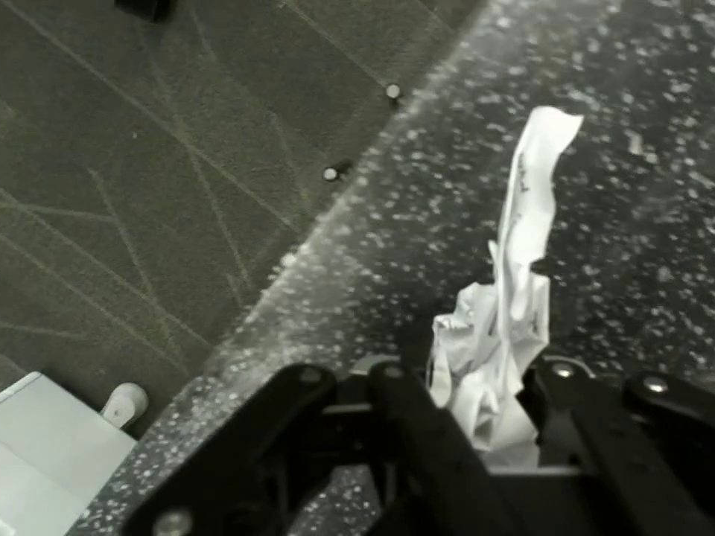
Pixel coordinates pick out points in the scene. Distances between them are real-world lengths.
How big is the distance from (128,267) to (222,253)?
0.197m

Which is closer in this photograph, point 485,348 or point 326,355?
point 485,348

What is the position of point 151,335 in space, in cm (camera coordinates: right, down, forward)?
(-42.8, 14.0, 113.7)

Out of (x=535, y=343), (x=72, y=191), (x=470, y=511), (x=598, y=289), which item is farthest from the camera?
(x=72, y=191)

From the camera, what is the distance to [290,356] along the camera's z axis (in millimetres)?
179

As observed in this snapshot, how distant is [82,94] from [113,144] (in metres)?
0.103

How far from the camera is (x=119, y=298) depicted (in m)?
1.120

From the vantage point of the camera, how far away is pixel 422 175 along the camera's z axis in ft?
0.530

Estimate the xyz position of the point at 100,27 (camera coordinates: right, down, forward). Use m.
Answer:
(-0.464, -0.433, 0.990)

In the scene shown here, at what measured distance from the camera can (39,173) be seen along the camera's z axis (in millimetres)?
1064

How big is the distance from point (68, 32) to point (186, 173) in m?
0.319

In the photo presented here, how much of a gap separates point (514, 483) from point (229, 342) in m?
0.110

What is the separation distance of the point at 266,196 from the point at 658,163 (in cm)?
93.4

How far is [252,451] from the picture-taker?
3.84 inches

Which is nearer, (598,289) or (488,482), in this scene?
(488,482)

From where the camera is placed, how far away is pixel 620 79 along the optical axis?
0.152 metres

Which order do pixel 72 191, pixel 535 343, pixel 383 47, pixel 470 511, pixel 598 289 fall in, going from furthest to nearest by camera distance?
pixel 72 191 → pixel 383 47 → pixel 598 289 → pixel 535 343 → pixel 470 511

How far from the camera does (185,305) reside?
1116mm

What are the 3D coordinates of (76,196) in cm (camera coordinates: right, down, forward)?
(-54.9, -13.9, 107.2)

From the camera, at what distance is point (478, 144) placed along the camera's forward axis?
0.158 meters

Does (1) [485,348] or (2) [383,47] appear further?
(2) [383,47]

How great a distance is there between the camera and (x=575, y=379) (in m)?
0.124

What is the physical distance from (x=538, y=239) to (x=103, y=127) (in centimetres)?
106.4
